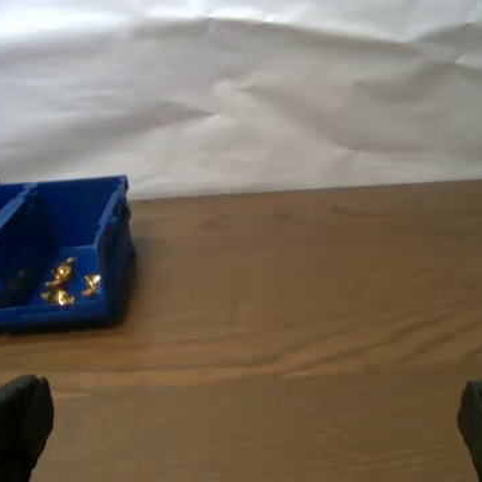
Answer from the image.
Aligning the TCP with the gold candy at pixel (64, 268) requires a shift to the left.
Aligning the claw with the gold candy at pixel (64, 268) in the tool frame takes 0.198 meters left and 0.151 meters down.
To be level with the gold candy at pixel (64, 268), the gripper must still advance 0.292 meters.
